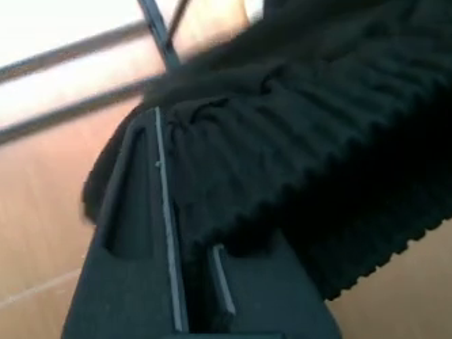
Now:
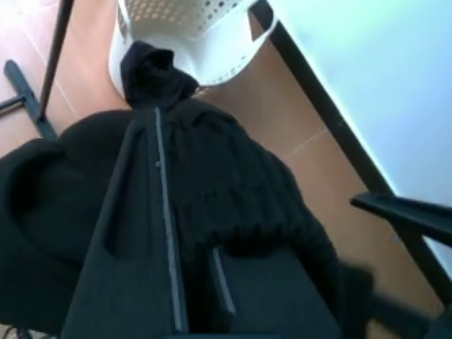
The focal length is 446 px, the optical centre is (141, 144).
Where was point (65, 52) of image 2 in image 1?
out of view
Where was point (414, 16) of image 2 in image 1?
out of view
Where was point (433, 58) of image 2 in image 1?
out of view
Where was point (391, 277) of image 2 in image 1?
out of view
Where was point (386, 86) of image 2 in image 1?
out of view
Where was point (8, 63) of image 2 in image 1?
out of view
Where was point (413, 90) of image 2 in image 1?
out of view
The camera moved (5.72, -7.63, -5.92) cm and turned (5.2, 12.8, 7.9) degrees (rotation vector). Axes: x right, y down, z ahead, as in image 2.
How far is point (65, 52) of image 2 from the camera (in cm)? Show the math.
Same point in image 1: out of view, so can't triangulate
Depth by eye ≈ 144.1 cm
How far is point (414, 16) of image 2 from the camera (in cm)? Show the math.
Same point in image 1: out of view, so can't triangulate
Depth by eye ≈ 122.6 cm
